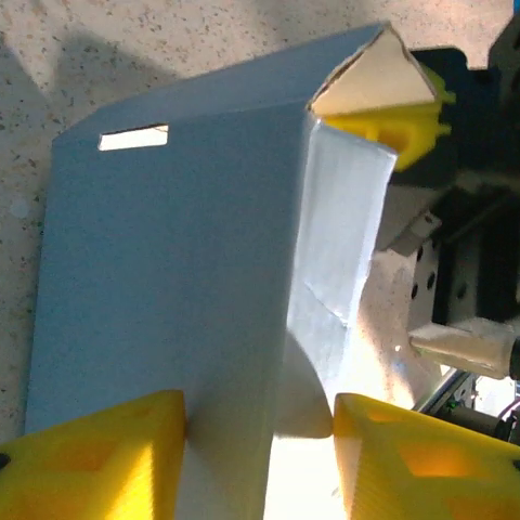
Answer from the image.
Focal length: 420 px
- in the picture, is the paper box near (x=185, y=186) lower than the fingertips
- no
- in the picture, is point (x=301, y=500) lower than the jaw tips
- yes
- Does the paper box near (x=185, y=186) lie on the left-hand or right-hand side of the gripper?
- left
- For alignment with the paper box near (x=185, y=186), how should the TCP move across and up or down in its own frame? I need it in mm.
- 19 millimeters to the left; 41 millimeters up
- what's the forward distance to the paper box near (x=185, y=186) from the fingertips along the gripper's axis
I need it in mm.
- 34 millimeters
